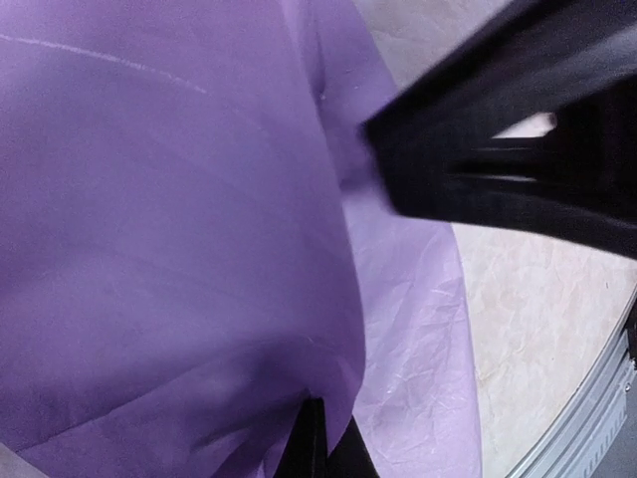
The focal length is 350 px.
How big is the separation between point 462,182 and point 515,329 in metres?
0.15

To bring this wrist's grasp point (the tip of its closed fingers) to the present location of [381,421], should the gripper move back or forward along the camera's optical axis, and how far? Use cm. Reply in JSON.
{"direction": "forward", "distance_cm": 4.9}

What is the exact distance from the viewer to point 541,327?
0.19 m

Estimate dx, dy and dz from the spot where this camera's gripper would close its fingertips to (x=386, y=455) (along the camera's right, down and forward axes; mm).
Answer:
(31, 51, 49)

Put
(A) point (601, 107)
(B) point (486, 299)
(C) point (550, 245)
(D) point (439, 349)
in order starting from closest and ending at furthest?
(A) point (601, 107) → (D) point (439, 349) → (B) point (486, 299) → (C) point (550, 245)

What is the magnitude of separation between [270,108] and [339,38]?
0.04m

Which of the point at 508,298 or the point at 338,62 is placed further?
the point at 508,298

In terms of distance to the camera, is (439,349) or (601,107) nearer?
(601,107)

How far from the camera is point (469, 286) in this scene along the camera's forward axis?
0.17 m

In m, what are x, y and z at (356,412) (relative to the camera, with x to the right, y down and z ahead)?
(0.016, 0.075, 0.139)

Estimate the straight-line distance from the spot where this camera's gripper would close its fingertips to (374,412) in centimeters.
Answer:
5.9

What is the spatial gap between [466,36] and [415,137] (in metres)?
0.18

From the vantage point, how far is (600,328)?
221 millimetres

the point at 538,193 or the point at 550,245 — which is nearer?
the point at 538,193

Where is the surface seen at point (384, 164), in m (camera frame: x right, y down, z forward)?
(0.014, -0.016, 0.075)

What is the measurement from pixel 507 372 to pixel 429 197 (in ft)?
0.52

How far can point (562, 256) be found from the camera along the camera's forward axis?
20.1 centimetres

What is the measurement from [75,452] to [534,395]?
0.26m

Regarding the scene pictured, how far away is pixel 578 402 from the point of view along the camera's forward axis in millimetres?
205

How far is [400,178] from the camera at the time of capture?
0.248 ft

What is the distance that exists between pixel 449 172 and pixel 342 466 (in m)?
0.07

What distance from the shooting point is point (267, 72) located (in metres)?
0.12

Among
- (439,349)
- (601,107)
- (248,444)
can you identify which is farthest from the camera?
(439,349)

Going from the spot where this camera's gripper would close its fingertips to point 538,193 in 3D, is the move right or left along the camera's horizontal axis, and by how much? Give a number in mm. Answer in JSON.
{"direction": "right", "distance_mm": 45}

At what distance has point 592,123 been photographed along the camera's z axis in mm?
61

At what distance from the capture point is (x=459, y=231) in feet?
0.55

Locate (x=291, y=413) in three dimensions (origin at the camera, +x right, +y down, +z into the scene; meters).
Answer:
(-0.010, 0.060, 0.112)
